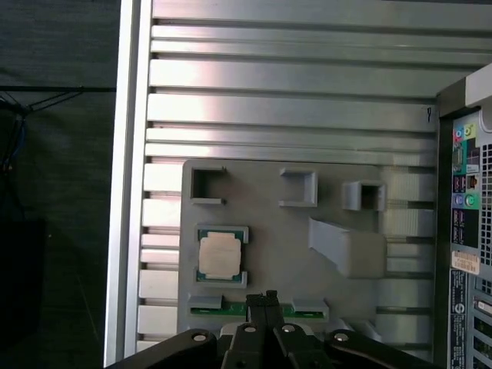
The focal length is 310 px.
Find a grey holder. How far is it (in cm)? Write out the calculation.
Position in the image: (357, 253)
Opposite edges: (341, 272), (350, 230)
Size in the image = √((350 - 341)² + (272 - 230)²) = 43 px
Actual size ≈ 2.8 cm
Distance from the camera = focal length · actual size / size in the image = 310 · 2.8 / 43 = 20.2 cm
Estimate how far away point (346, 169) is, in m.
0.34
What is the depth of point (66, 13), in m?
1.24
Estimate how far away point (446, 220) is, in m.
0.32
